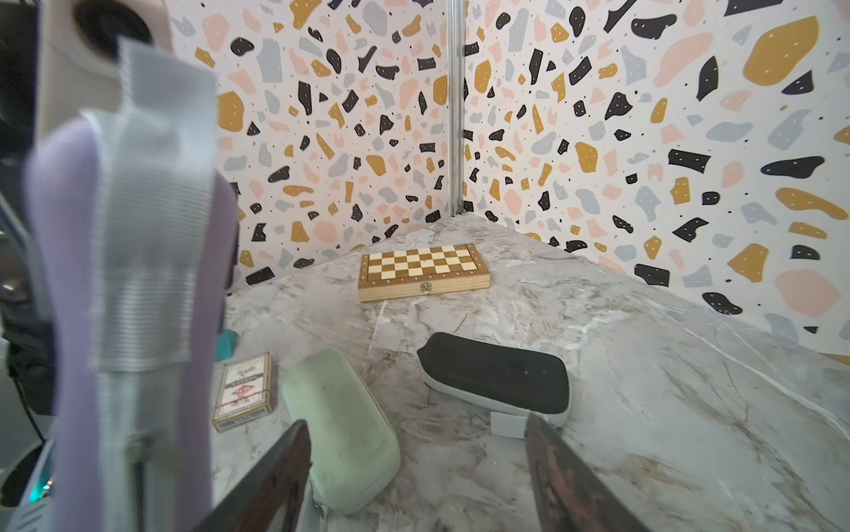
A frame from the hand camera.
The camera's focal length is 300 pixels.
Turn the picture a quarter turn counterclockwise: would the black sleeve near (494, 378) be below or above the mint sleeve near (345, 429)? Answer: above
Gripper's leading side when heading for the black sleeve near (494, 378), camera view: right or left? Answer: right
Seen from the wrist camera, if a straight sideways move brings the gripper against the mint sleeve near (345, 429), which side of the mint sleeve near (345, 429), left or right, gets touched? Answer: right
